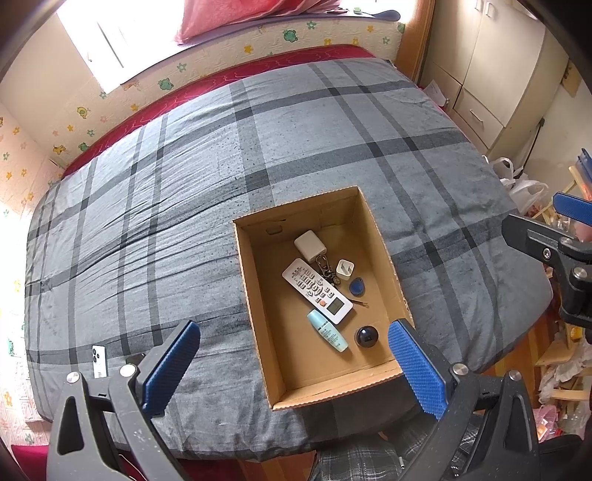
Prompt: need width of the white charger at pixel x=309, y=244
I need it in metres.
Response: ~0.044 m

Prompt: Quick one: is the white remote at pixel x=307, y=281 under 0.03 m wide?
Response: no

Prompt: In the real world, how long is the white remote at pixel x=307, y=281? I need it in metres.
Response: ~0.133 m

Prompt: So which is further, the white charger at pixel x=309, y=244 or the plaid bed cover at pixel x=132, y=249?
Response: the plaid bed cover

